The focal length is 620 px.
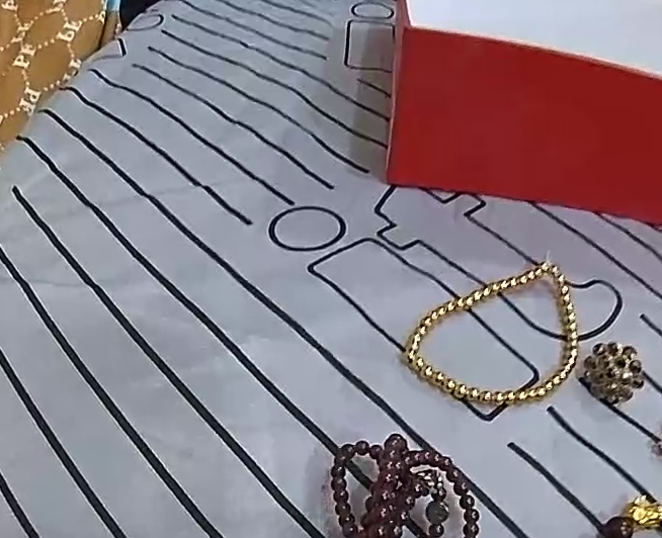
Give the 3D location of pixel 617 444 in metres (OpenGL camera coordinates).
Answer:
(0.082, -0.047, -0.159)

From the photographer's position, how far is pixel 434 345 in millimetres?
180

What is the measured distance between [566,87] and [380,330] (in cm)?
10.7

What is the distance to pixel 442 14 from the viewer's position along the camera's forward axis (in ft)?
1.168

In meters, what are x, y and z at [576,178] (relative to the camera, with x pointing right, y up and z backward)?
(0.092, 0.038, -0.224)

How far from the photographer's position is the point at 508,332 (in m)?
0.186

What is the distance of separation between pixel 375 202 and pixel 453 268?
0.043 m

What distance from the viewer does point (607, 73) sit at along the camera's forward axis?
0.192 m

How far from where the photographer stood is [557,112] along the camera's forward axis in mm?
206

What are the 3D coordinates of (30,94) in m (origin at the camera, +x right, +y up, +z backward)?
(-0.189, 0.121, -0.357)

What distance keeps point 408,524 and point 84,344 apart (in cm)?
10.7

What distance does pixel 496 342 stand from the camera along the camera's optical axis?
183mm

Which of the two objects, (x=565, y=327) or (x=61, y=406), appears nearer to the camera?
(x=61, y=406)

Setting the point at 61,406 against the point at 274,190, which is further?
the point at 274,190

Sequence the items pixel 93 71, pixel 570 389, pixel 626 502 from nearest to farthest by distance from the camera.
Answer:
pixel 626 502
pixel 570 389
pixel 93 71

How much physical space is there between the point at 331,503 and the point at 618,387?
91 millimetres

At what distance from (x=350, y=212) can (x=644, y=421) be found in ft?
0.400

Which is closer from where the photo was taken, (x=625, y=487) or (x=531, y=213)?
(x=625, y=487)

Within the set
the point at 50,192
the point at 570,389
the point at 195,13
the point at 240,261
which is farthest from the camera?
the point at 195,13

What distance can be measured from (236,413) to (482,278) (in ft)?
0.302

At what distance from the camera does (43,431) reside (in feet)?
0.505

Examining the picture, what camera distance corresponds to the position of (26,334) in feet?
0.581

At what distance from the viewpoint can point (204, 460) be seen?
15.1 centimetres
